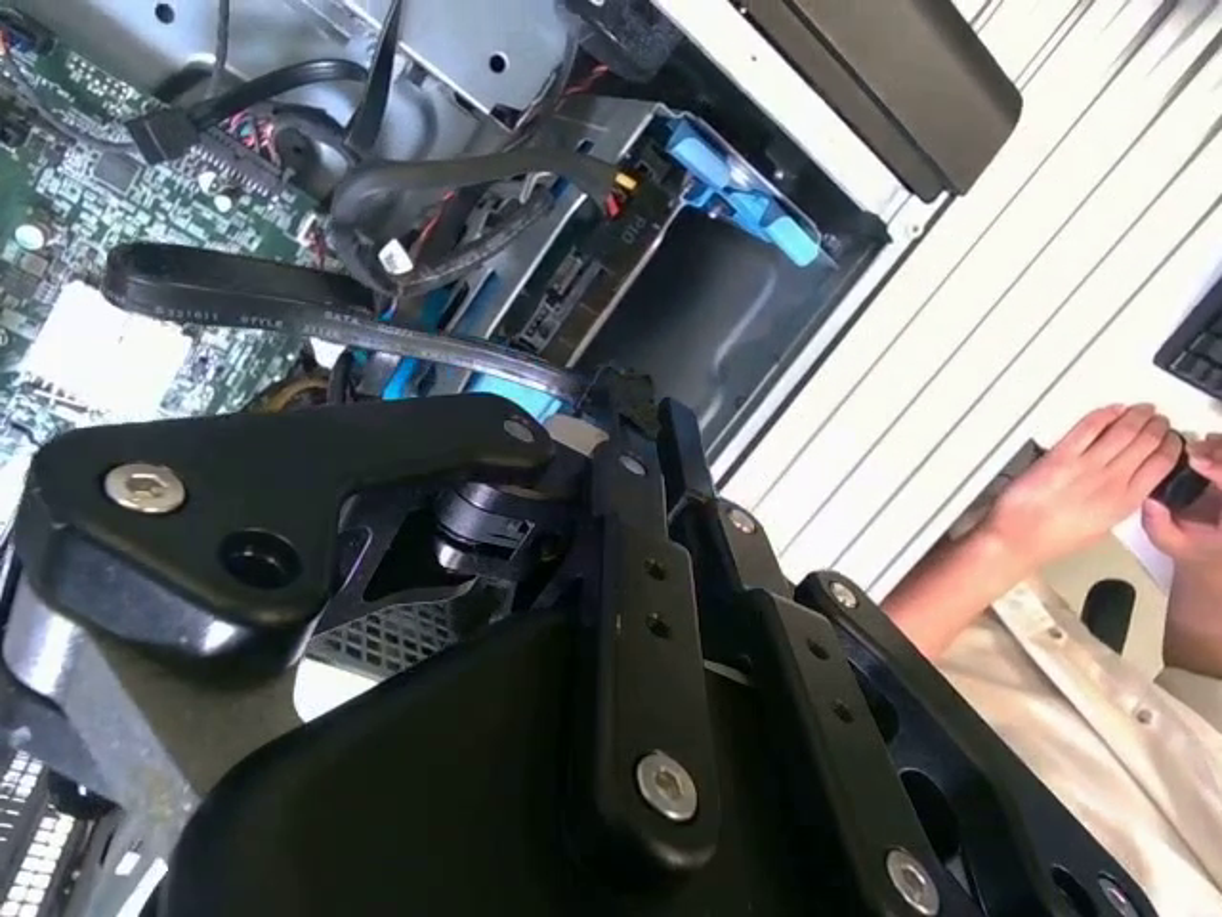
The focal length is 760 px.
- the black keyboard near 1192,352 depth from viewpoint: 58 cm
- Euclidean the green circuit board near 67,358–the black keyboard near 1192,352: 72 cm
